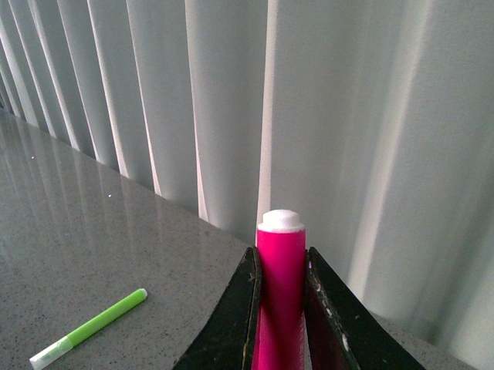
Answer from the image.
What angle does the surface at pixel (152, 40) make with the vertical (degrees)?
about 4°

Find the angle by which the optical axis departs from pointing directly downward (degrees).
about 65°

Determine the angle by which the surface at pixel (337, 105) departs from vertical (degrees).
about 3°

